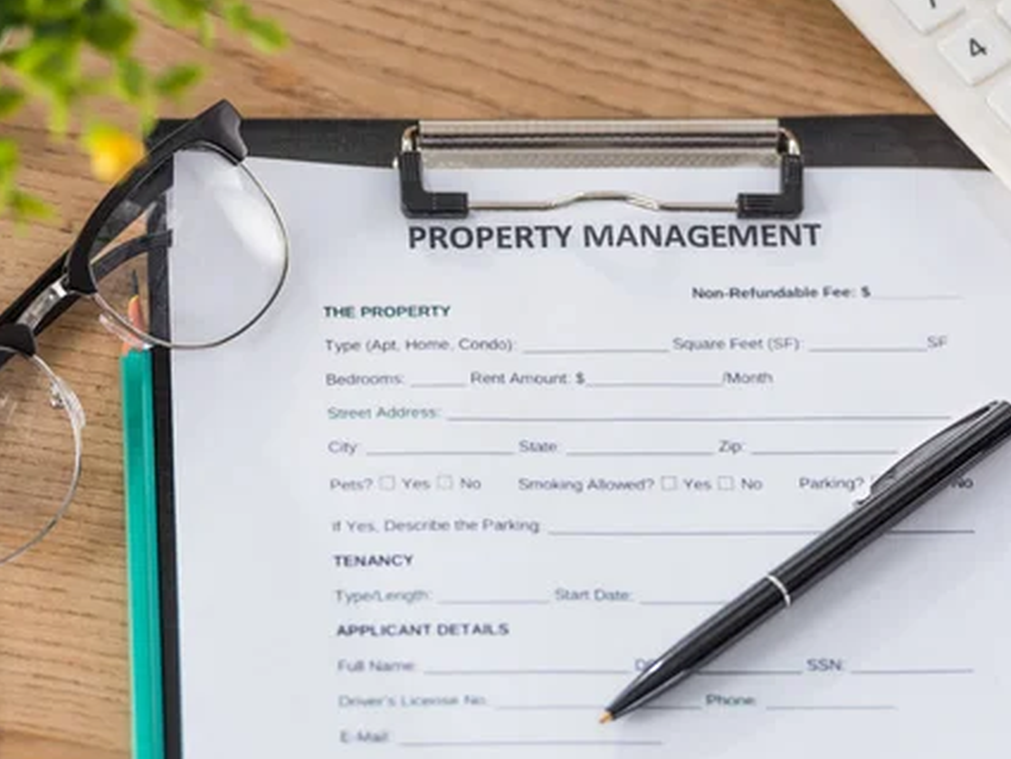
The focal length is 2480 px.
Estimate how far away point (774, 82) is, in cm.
64.2
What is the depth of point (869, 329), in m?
0.62
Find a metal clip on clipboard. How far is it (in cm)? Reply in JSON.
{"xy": [600, 153], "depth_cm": 63.2}
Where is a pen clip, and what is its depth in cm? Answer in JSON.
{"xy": [921, 453], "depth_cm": 61.1}
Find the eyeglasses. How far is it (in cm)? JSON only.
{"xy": [27, 393], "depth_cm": 60.9}
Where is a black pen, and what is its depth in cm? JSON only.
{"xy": [833, 548], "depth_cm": 59.9}
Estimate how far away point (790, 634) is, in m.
0.60
